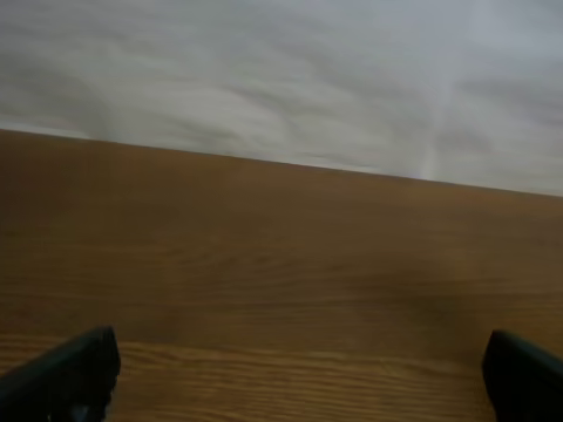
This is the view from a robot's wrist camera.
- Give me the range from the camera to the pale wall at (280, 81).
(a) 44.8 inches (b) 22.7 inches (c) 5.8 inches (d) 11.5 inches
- (b)
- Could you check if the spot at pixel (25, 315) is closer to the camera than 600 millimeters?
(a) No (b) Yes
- (b)
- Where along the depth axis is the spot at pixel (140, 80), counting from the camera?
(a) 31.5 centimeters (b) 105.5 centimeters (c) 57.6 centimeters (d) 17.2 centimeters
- (c)
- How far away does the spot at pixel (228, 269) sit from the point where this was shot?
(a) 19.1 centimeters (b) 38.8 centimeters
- (b)
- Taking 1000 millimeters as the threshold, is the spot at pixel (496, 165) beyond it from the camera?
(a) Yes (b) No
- (b)
